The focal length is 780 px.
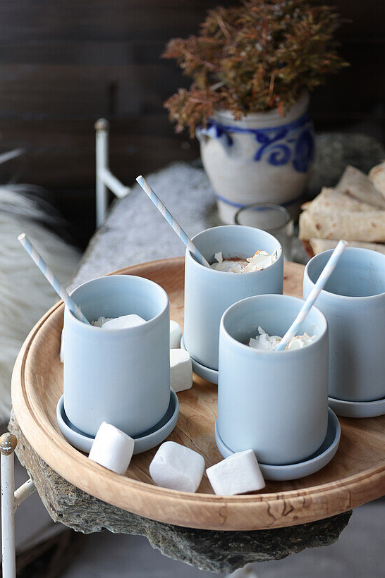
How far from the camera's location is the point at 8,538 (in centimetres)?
79

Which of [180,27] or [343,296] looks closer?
[343,296]

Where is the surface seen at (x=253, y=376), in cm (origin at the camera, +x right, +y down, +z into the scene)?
(5, 7, 64)

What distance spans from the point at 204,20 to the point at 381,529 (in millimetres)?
1084

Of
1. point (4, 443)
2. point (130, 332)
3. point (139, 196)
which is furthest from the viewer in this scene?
point (139, 196)

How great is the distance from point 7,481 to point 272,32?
0.84 m

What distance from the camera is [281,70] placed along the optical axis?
124cm

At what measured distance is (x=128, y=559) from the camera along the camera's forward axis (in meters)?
1.46

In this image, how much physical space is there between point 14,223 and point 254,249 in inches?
30.6

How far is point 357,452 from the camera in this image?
721 mm

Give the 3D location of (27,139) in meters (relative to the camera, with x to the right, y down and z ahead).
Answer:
(-0.37, -0.33, 1.77)

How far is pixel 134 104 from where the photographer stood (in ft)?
5.67

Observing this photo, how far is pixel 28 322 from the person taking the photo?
1.40 meters

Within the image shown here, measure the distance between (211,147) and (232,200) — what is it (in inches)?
4.0

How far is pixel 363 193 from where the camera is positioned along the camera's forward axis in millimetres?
1315

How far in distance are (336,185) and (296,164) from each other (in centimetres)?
20

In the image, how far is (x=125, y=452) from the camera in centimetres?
68

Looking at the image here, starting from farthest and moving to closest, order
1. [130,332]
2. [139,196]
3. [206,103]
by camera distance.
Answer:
1. [139,196]
2. [206,103]
3. [130,332]

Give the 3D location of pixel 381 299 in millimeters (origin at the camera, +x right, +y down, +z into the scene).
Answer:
(171, 9, 701)

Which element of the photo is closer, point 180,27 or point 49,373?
point 49,373

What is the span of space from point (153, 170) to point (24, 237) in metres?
1.18

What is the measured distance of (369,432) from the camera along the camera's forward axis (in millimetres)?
745

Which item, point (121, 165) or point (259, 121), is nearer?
point (259, 121)
